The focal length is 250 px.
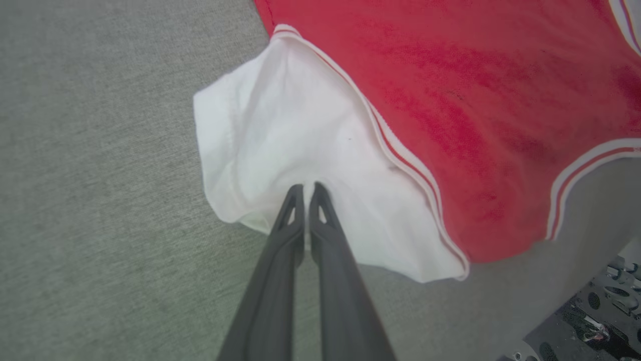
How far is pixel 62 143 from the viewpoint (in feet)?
0.390

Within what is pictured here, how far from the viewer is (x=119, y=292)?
108mm

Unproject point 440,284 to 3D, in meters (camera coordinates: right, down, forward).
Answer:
(0.067, 0.062, 0.134)

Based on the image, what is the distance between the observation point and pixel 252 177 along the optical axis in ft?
0.407

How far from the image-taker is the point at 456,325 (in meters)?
0.132

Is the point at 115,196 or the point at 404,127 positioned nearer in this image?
the point at 115,196

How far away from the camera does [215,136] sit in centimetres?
12.4

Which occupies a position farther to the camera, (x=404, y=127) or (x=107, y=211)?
(x=404, y=127)

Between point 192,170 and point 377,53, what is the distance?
0.133 meters

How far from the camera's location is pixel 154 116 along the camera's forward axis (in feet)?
0.422

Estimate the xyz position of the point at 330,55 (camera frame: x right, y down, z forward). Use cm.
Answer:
(0.7, -7.4, 15.3)

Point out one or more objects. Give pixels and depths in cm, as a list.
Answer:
- garment [280, 140]: 13.0 cm

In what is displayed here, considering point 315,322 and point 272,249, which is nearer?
point 272,249

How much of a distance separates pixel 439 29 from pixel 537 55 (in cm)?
8.4

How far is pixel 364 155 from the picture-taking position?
0.137 metres

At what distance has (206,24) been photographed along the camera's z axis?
0.150 meters

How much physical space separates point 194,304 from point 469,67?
21.9 cm

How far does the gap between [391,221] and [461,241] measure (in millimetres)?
45
